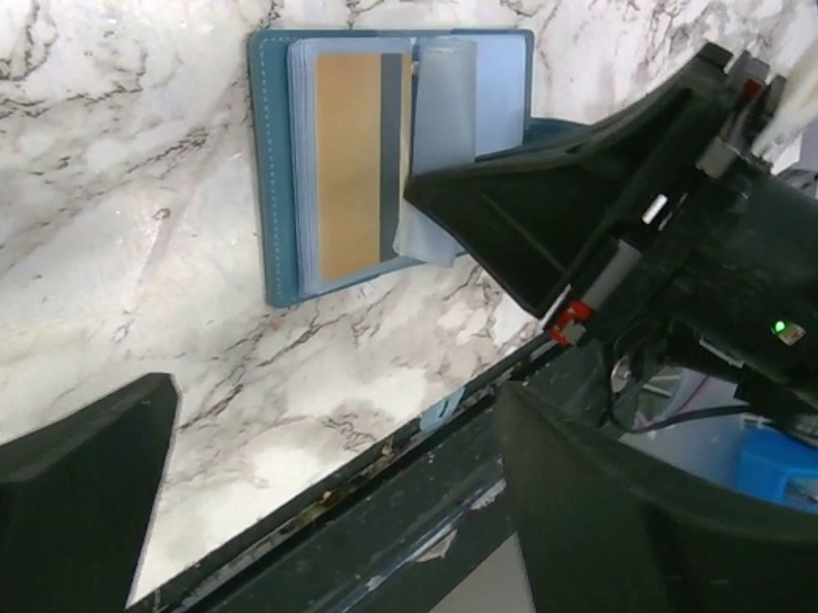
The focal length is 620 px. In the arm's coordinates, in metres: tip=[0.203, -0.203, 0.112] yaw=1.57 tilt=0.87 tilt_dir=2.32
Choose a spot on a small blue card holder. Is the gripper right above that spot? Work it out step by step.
Small blue card holder: at (268, 44)
Going straight down, the gripper lands at: (158, 304)
Gap right in the picture ≈ 0.046 m
Gap up in the picture ≈ 0.088 m
Picture right, in the arm's axes = (cos(yaw), sin(yaw)) = (cos(1.57), sin(1.57)) = (0.001, 1.000)
Picture up, in the arm's axes = (-sin(yaw), cos(yaw)) = (-1.000, 0.001)
Move = gap right × picture right + gap up × picture up = 0.046 × (0.001, 1.000) + 0.088 × (-1.000, 0.001) = (-0.088, 0.046) m
Target = tip + move = (0.203, -0.203) + (-0.088, 0.046) = (0.115, -0.157) m
Distance to move = √((-0.088)² + 0.046²) = 0.099 m
Lined up (within 0.02 m)? 0.099 ≥ 0.02, so no
